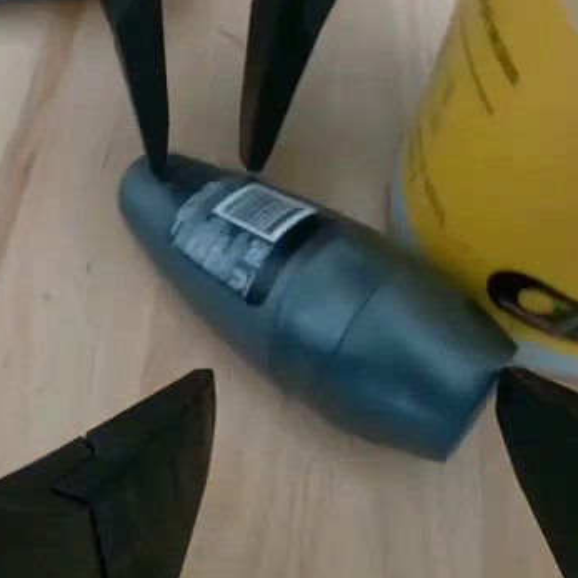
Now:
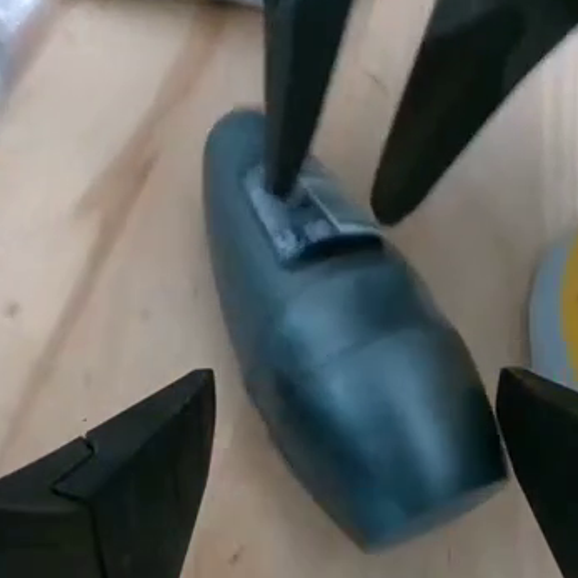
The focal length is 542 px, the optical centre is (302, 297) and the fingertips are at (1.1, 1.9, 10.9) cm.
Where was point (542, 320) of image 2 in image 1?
[395, 206]
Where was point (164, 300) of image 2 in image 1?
[63, 281]
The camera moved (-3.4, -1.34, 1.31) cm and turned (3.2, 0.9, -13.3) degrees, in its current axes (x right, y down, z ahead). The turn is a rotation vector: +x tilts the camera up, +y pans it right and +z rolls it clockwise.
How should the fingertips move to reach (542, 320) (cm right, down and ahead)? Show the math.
Same point in image 1: (395, 206)
Lens distortion: small
With the camera's turn undone = (395, 206) rotated by (-3.2, -0.9, 13.3) degrees = (401, 259)
Shift in x = 401 - 542 = -141 px
Pixels from centre = 401 - 302 = 99 px
Depth = (focal length * move right - pixels from centre * move ahead) / shift = (542 * (-3.4) - 99 * 1.31) / (-141) = (-1842.8 - 129.69) / (-141) = -1972.49 / (-141) = 14.0 cm
Right of the camera = (x - centre x) * depth / focal length = (542 - 302) * 14.0 / 542 = 6.2 cm
Down from the camera = (y - centre y) * depth / focal length = (320 - 297) * 14.0 / 542 = 0.6 cm
From the fingertips = (right, down, depth) - fingertips = (6.2, 0.6, 14.0) - (1.1, 1.9, 10.9) = (5.1, -1.3, 3.1) cm
Between the fingers? no
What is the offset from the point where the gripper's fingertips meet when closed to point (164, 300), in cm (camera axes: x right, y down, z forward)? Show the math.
Same point in image 1: (63, 281)
Lens distortion: small
With the camera's turn undone = (63, 281) rotated by (-3.2, -0.9, 13.3) degrees = (60, 255)
Shift in x = 60 - 164 = -104 px
Pixels from centre = 60 - 302 = -242 px
Depth = (focal length * move right - pixels from centre * move ahead) / shift = (542 * (-3.4) - (-242) * 1.31) / (-104) = (-1842.8 - (-317.02)) / (-104) = -1525.78 / (-104) = 14.7 cm
Right of the camera = (x - centre x) * depth / focal length = (164 - 302) * 14.7 / 542 = -3.7 cm
Down from the camera = (y - centre y) * depth / focal length = (300 - 297) * 14.7 / 542 = 0.1 cm
From the fingertips = (right, down, depth) - fingertips = (-3.7, 0.1, 14.7) - (1.1, 1.9, 10.9) = (-4.8, -1.8, 3.8) cm
Between the fingers? no
